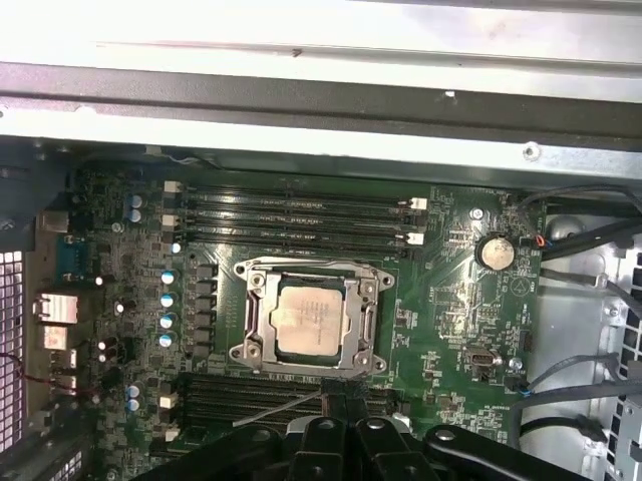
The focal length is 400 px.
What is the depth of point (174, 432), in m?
0.252
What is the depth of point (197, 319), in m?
0.259
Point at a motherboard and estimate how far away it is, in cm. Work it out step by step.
Pixel: (244, 288)
Edges: (41, 319), (531, 333)
Span in pixels = sqrt((531 - 41)^2 + (333 - 319)^2) = 490 px
Real span: about 30.6 cm
Distance from the camera = focal length * real span / span in pixels = 400 * 30.6 / 490 = 25.0 cm
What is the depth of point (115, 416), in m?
0.273
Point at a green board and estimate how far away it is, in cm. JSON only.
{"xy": [448, 305], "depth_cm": 25.9}
